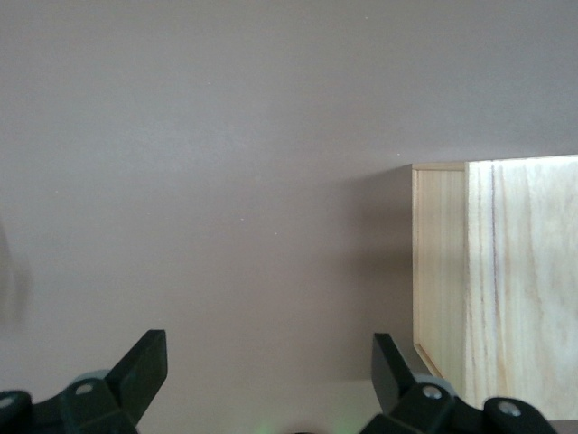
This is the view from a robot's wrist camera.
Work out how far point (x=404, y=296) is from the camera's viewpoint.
65.3 centimeters
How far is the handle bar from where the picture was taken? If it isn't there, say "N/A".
N/A
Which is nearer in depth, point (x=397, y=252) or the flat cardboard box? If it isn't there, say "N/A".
N/A
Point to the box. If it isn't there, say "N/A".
(x=515, y=272)
